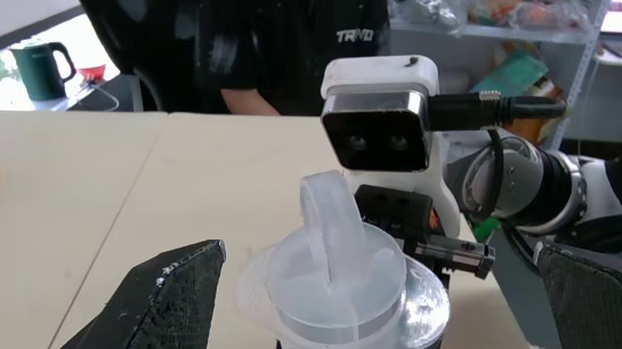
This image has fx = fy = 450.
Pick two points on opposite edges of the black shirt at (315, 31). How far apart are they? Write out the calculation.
Real span ≈ 44.7 cm
Edge pixels: (199, 31), (388, 31)
Span in pixels = 388 - 199 = 189 px
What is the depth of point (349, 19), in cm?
101.4
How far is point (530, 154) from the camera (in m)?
0.311
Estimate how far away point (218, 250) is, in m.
0.100
